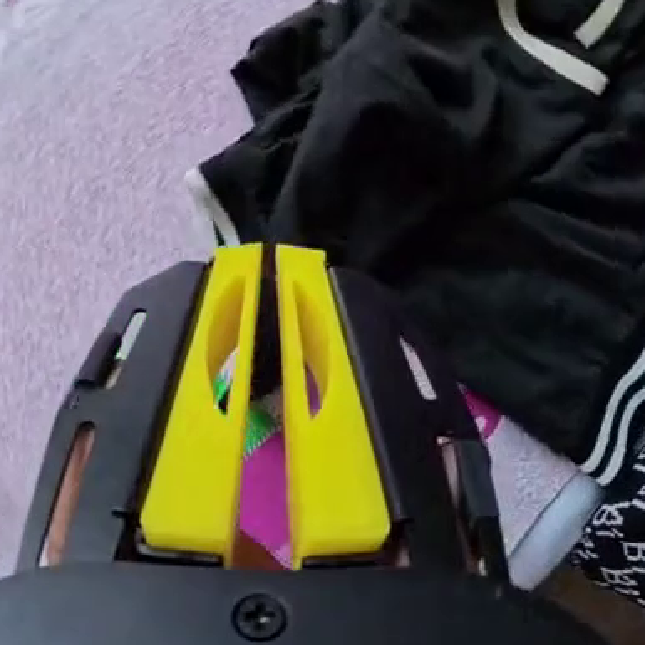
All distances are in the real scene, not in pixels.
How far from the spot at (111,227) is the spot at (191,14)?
I get 0.164m.
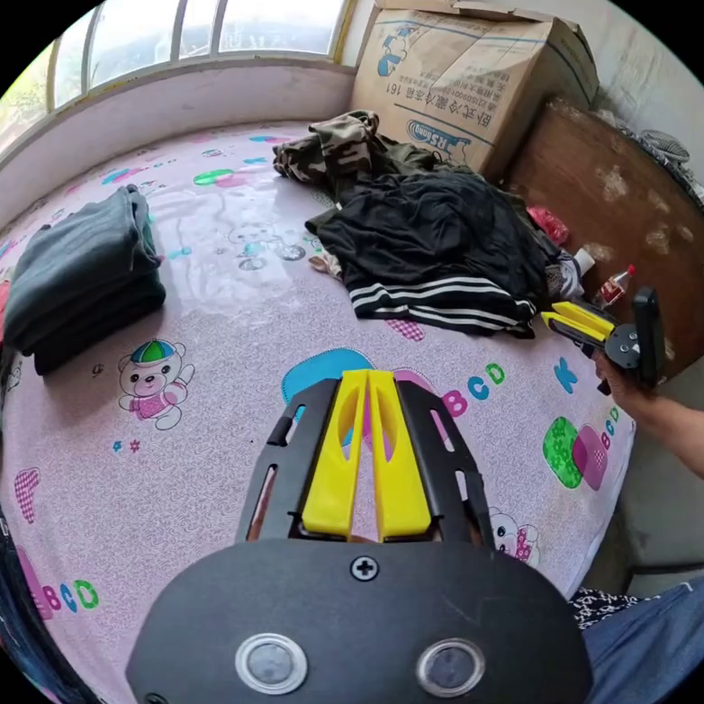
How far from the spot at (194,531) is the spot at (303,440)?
I get 0.266m.
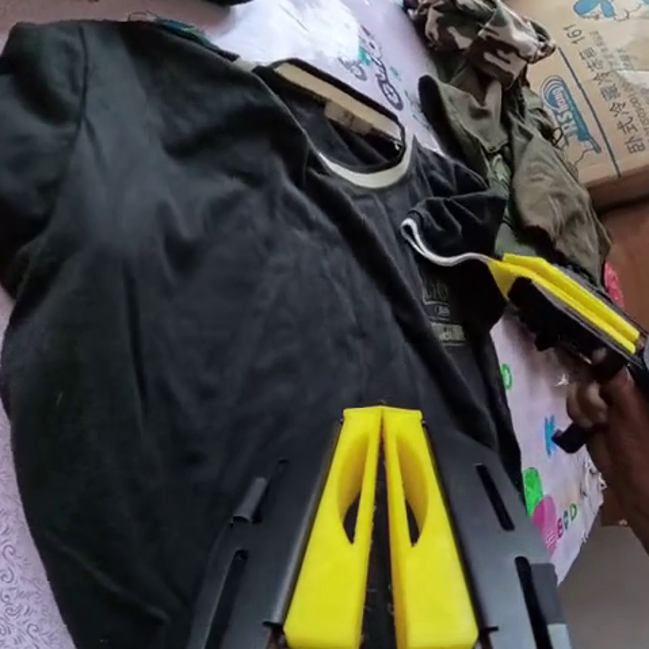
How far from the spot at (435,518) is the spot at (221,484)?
I get 0.162m.
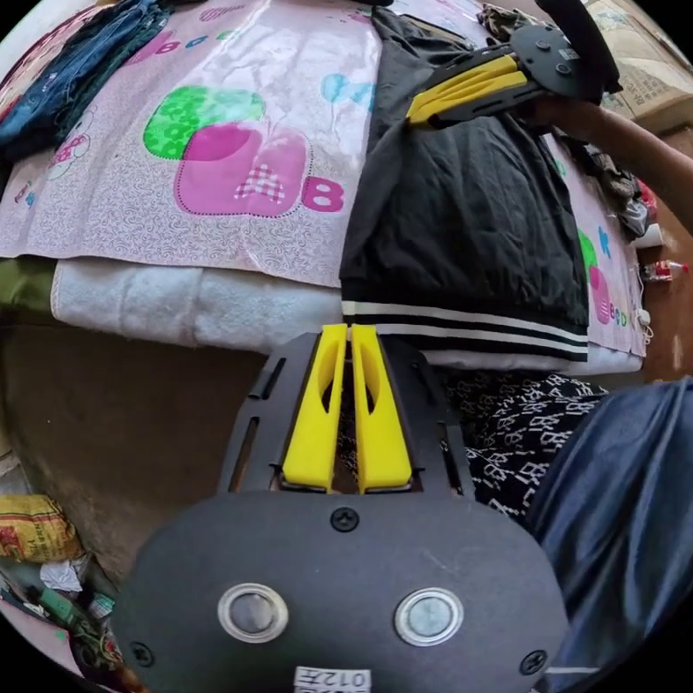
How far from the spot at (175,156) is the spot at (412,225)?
I get 0.277m.
